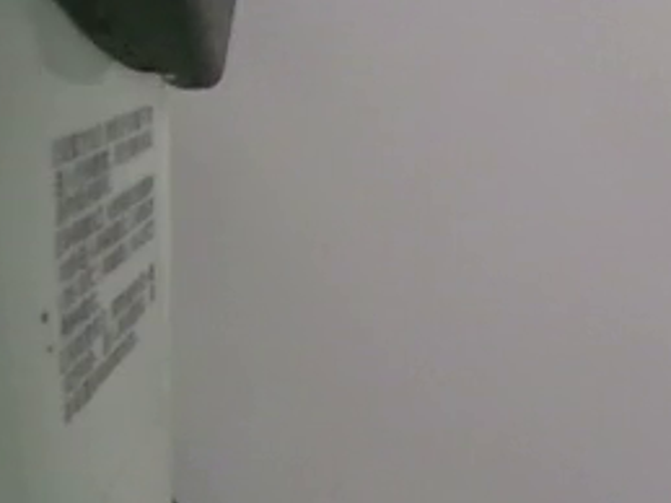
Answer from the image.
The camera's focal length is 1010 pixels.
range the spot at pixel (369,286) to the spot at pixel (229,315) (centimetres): 6.9
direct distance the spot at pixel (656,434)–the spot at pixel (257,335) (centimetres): 19.7
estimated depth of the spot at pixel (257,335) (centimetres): 49.0
